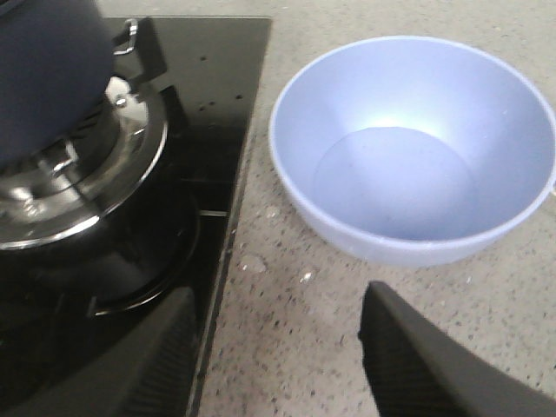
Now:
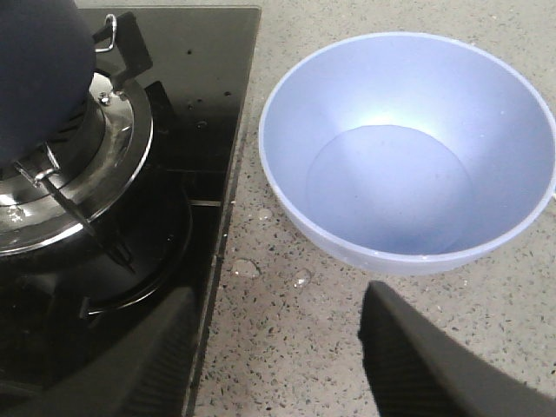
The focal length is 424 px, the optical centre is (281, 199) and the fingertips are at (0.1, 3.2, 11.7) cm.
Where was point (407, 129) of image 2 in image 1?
[412, 130]
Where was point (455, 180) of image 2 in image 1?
[459, 178]
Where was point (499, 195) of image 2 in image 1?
[502, 192]
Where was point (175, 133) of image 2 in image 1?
[186, 136]
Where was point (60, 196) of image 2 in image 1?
[75, 191]
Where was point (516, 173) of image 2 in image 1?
[517, 170]
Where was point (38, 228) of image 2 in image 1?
[52, 222]
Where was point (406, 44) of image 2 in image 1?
[410, 48]
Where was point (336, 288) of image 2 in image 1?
[341, 283]
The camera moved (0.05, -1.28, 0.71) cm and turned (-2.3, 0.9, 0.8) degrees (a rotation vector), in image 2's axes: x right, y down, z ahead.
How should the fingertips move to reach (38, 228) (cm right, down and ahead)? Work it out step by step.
In image 1: (52, 222)
Lens distortion: small
Corrected for the turn = (52, 222) rotated by (2.3, -0.9, -0.8) degrees = (44, 208)
Parallax in y = 208 − 228 = -20 px
Pixels from centre = 208 − 199 = 9 px
Depth = (focal length × move down − pixels from centre × move ahead) ÷ parallax = (424 × (-1.28) − 9 × 0.71) ÷ (-20) = (-542.72 − 6.39) ÷ (-20) = -549.11 ÷ (-20) = 27.5 cm
Right of the camera ≈ -15.6 cm
Down from the camera ≈ 1.9 cm
From the fingertips = (right, down, depth) − fingertips = (-15.6, 1.9, 27.5) − (0.1, 3.2, 11.7) = (-15.7, -1.3, 15.8) cm
Between the fingers? no
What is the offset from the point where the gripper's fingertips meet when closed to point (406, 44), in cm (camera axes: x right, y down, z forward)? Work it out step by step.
In image 1: (410, 48)
Lens distortion: small
Corrected for the turn = (410, 48) rotated by (2.3, -0.9, -0.8) degrees = (402, 28)
Parallax in y = 28 − 44 = -16 px
Pixels from centre = 28 − 199 = -171 px
Depth = (focal length × move down − pixels from centre × move ahead) ÷ parallax = (424 × (-1.28) − (-171) × 0.71) ÷ (-16) = (-542.72 − (-121.41)) ÷ (-16) = -421.31 ÷ (-16) = 26.3 cm
Right of the camera ≈ 7.7 cm
Down from the camera ≈ -9.5 cm
From the fingertips = (right, down, depth) − fingertips = (7.7, -9.5, 26.3) − (0.1, 3.2, 11.7) = (7.6, -12.7, 14.6) cm
Between the fingers? no
